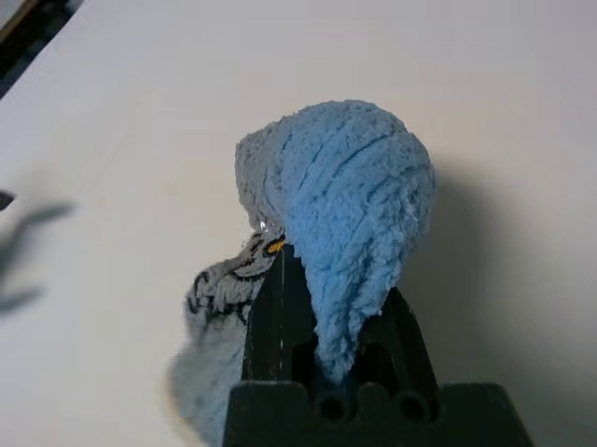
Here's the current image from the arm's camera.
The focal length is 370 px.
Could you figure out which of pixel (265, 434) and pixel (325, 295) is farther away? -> pixel (325, 295)
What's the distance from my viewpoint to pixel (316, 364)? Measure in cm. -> 8.4
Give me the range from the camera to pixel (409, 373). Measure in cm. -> 7.5
